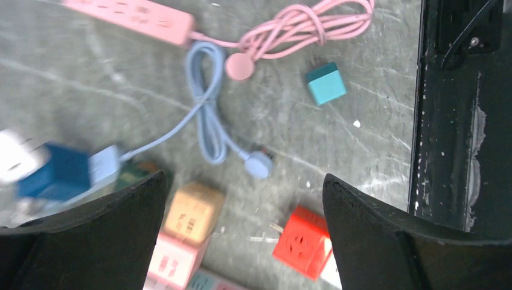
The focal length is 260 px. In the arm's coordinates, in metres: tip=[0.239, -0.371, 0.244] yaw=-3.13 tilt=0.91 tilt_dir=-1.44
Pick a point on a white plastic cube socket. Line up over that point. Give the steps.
White plastic cube socket: pixel (23, 153)
Where the gripper would land: (275, 162)
Error right in the picture ≈ -0.285 m
Error up in the picture ≈ 0.010 m
Picture right, in the arm's axes = (cos(yaw), sin(yaw)) = (cos(-3.13), sin(-3.13)) = (-1.000, -0.012)
Picture up, in the arm's axes = (-sin(yaw), cos(yaw)) = (0.012, -1.000)
Move = error right * picture right + error up * picture up = -0.285 * (-1.000, -0.012) + 0.010 * (0.012, -1.000) = (0.285, -0.007) m
Goal = tip + move = (0.239, -0.371) + (0.285, -0.007) = (0.524, -0.378) m
Distance to move = sqrt(0.285^2 + (-0.007)^2) = 0.285 m
Lined up before the move (within 0.02 m)? 0.285 >= 0.02, so no
